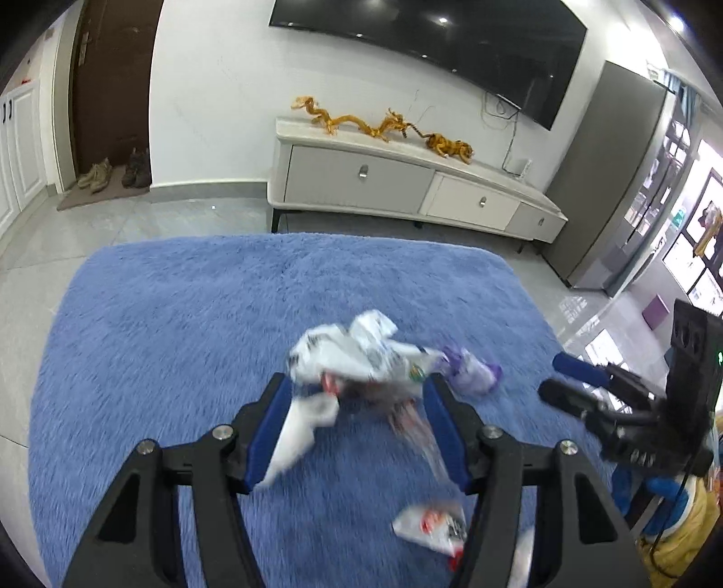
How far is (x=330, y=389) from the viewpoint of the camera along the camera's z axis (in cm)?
15.2

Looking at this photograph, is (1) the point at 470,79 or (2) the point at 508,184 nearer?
(1) the point at 470,79

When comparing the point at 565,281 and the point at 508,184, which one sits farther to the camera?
the point at 565,281

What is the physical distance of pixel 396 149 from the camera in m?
0.942

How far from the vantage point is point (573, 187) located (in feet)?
4.422

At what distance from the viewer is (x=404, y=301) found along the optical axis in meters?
0.273

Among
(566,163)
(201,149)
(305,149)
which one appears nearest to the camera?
(305,149)

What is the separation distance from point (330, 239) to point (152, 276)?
198 mm

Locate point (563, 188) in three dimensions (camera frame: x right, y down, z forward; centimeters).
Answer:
(146.3, -82.6, 142.5)

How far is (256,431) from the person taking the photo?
0.076 metres

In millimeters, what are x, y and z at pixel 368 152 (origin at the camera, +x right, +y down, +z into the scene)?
(41, -549, 891)

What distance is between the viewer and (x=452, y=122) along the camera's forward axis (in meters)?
1.115

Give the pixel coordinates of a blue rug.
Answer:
(181, 325)

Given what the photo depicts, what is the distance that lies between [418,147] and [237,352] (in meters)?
1.208

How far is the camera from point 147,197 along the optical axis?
1.038m

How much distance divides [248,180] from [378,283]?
1142 mm

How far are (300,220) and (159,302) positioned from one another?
101.1 centimetres

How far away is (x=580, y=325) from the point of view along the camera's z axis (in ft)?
4.188
